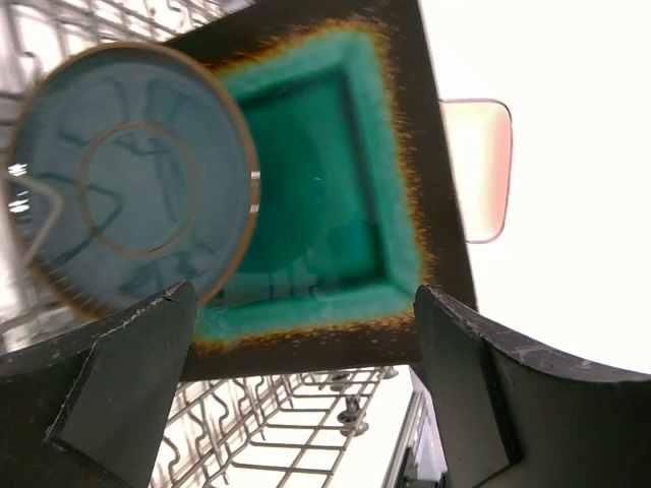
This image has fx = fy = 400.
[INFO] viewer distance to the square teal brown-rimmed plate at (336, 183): 0.22m
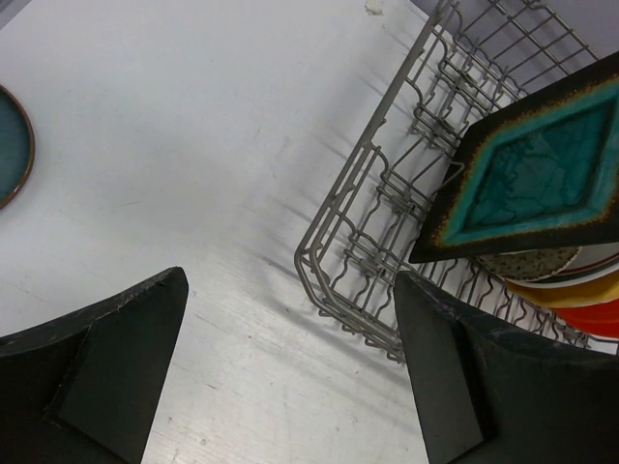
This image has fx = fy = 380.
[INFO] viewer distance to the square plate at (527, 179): 0.35m
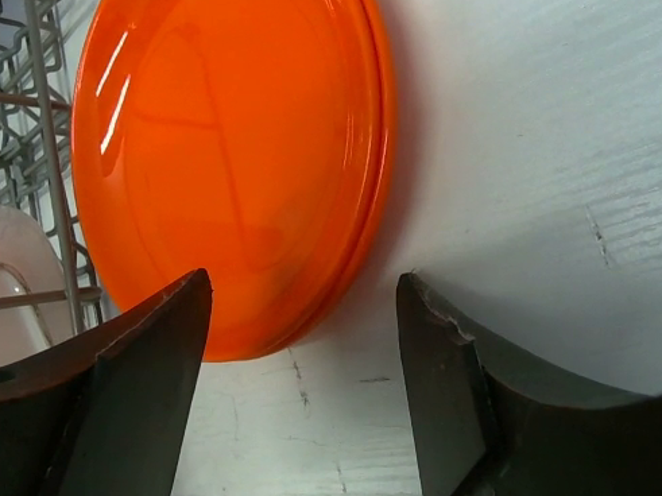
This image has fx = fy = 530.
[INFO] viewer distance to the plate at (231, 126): 0.18m
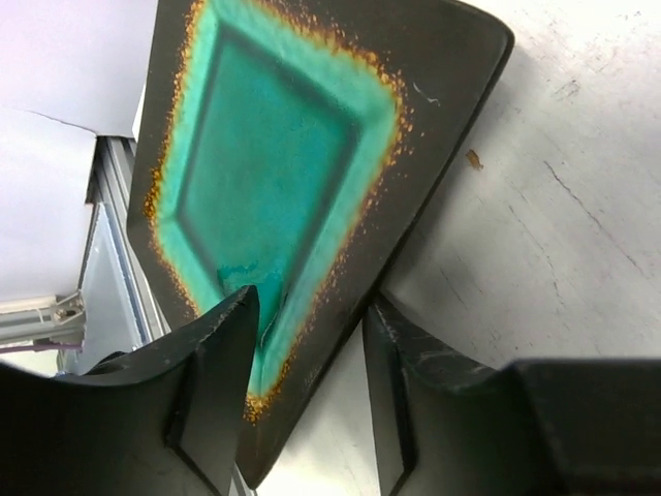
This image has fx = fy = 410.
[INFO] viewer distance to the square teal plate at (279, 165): 0.17m
